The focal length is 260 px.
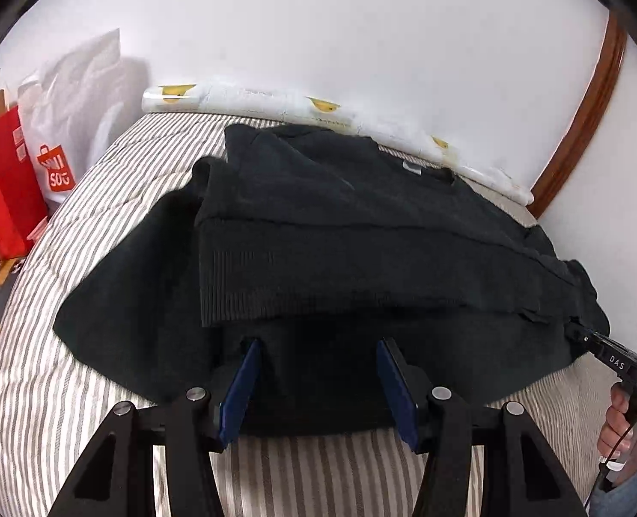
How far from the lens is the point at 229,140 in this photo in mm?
205

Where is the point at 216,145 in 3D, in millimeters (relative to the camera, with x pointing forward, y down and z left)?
(276, -137, 122)

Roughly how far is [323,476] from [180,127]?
1.320 feet

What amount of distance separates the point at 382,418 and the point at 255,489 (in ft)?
0.252

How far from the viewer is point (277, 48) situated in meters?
0.322

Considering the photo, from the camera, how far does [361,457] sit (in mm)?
107

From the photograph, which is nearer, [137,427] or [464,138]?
[137,427]

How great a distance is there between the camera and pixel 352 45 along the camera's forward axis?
1.089 ft

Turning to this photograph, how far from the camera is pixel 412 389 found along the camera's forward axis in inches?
2.96

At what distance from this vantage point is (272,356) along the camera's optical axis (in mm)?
115

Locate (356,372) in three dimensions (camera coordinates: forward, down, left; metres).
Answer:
(0.123, 0.058, -0.019)

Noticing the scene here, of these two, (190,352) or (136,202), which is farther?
(136,202)

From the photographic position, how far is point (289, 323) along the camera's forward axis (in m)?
0.123

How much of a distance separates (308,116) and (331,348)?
0.361 metres

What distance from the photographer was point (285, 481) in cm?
9.1

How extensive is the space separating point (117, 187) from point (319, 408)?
0.256 metres

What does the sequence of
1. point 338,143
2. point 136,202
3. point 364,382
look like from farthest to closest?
point 338,143 > point 136,202 > point 364,382
